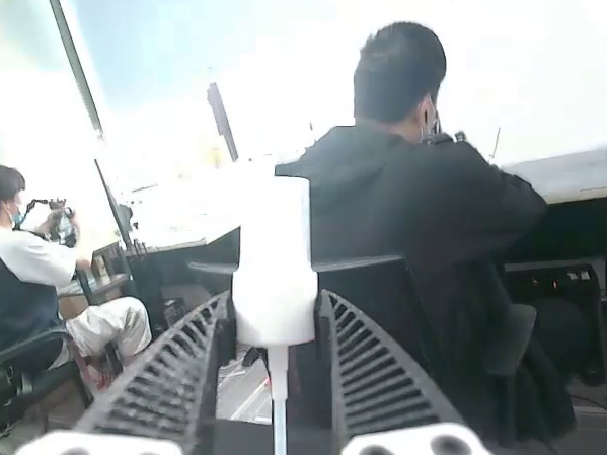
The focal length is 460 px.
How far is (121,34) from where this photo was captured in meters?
2.837

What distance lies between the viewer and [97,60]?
117.44 inches

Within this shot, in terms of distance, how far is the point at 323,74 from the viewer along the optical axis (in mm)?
2290

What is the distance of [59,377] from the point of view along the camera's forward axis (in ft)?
5.941

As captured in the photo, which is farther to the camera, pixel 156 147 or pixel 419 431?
pixel 156 147

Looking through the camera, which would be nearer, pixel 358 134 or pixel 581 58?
pixel 358 134

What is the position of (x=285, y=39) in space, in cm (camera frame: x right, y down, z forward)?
(-9.3, -96.1, 233.6)

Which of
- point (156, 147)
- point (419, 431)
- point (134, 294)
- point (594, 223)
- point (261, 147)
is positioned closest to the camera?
point (419, 431)

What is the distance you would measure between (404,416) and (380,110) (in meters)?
0.938

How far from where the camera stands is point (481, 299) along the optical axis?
906mm

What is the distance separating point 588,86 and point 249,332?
6.678 ft

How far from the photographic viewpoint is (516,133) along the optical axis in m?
1.925

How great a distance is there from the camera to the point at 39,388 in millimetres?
1751

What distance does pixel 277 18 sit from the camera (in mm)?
2322

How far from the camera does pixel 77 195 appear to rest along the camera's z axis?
3.097 m

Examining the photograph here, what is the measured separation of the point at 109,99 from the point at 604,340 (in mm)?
2989

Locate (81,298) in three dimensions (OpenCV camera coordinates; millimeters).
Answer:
(-1017, 325, 2096)

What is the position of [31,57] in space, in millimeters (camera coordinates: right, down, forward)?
(-1788, -1122, 2998)

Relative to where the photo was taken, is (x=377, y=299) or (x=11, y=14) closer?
(x=377, y=299)

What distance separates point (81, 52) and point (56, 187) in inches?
36.06

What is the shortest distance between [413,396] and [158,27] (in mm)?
3002

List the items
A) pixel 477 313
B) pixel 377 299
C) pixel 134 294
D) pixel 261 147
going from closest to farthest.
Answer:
1. pixel 377 299
2. pixel 477 313
3. pixel 134 294
4. pixel 261 147

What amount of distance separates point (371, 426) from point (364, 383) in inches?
0.42
